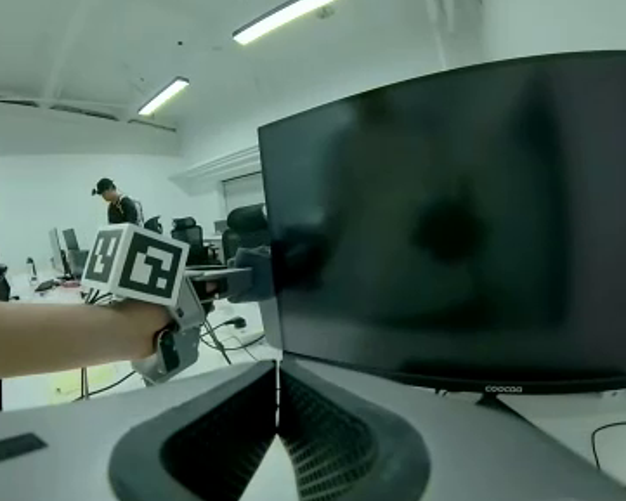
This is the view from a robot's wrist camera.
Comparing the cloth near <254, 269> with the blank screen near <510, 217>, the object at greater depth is the cloth.
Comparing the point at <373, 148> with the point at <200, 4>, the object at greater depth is the point at <200, 4>.
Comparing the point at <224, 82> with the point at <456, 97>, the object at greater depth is the point at <224, 82>.
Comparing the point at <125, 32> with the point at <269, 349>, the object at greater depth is the point at <125, 32>.
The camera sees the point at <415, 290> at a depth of 29.0 centimetres.
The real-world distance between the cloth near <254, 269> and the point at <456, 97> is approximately 31.6 centimetres.
